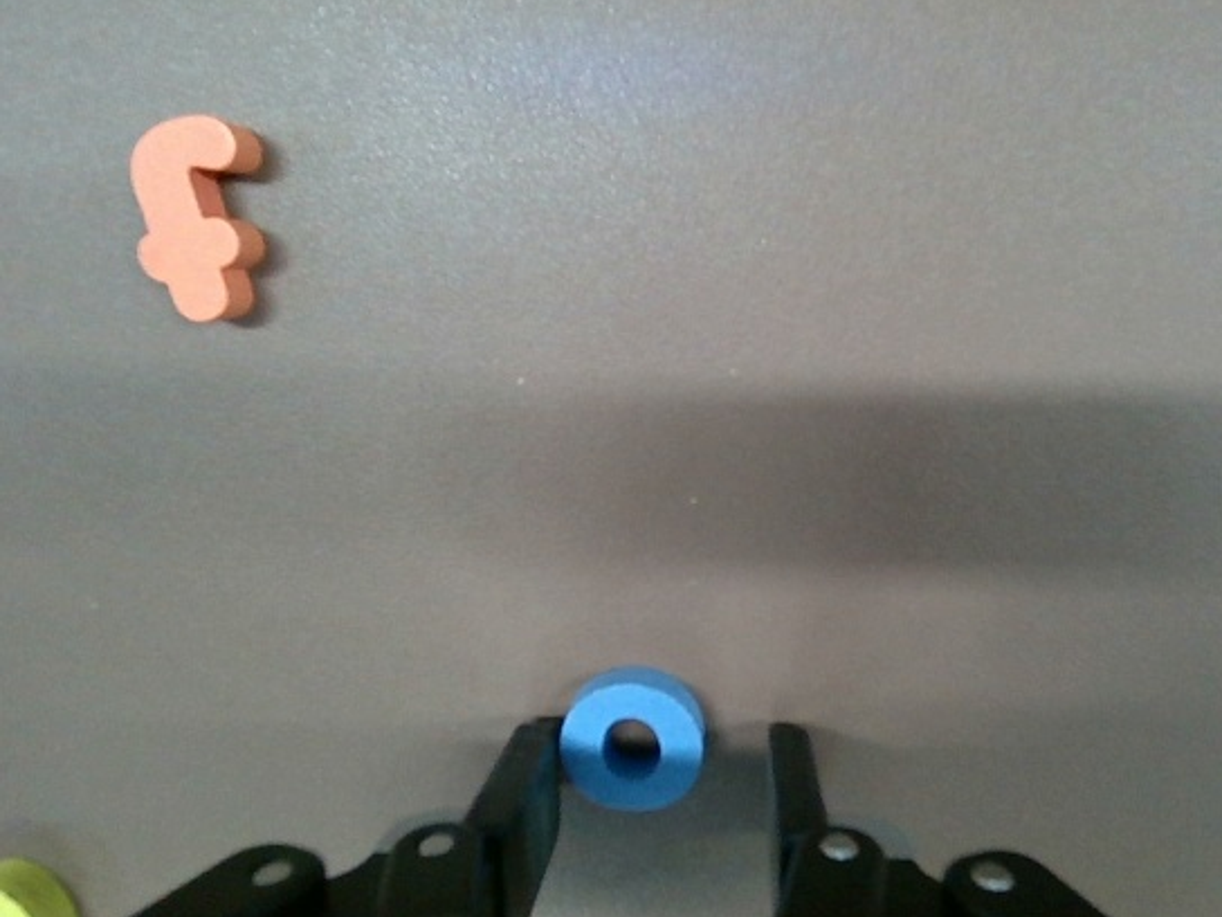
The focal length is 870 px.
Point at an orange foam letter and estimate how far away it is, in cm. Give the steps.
Position in the image: (203, 250)
Opposite edges: (195, 115), (200, 320)
Span in pixels = √((200 − 195)² + (320 − 115)²) = 205 px
True span ≈ 3.1 cm
Distance = focal length × true span ÷ span in pixels = 870 × 3.1 ÷ 205 = 13.2 cm
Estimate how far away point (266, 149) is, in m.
0.140
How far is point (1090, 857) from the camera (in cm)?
15.7
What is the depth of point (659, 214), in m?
0.139
